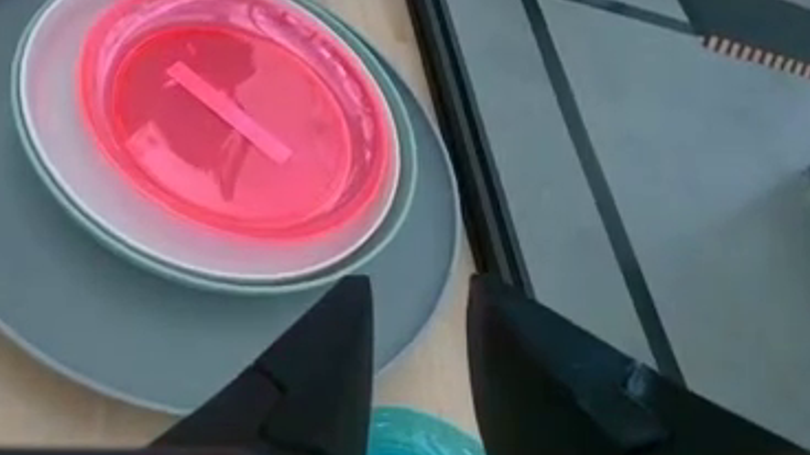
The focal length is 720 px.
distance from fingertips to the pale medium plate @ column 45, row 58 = 25.6 centimeters.
